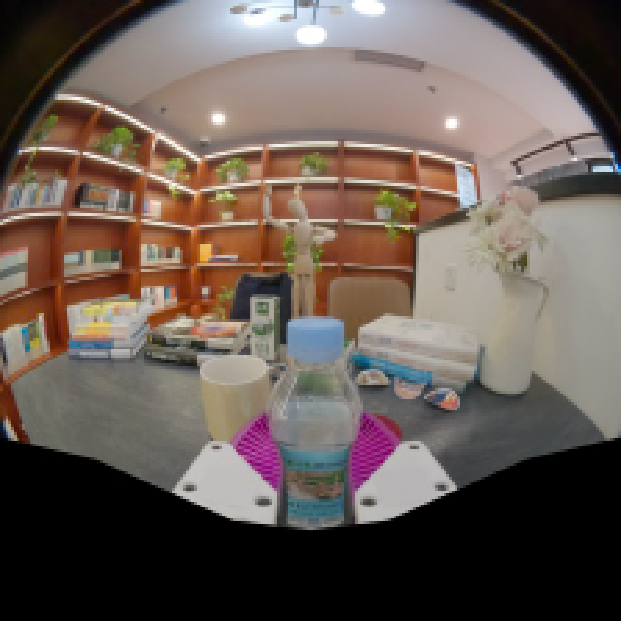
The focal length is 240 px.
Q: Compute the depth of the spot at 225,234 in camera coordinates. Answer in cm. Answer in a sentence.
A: Seen from the camera, the spot at 225,234 lies at a depth of 249.3 cm.
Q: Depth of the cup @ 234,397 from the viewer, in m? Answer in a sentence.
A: The cup @ 234,397 lies at roughly 0.228 m from the camera.
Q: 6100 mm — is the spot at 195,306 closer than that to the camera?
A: yes
